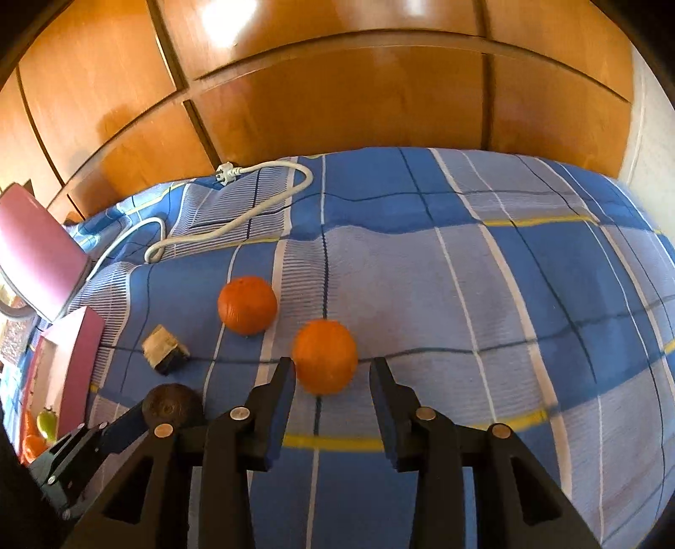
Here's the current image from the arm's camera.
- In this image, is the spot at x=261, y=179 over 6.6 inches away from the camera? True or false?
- true
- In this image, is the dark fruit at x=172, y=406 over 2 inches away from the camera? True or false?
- true
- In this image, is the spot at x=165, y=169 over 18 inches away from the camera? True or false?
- false
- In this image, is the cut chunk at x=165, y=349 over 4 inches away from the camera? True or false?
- true
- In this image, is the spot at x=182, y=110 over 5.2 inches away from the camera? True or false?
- true
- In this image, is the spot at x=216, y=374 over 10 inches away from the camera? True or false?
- false
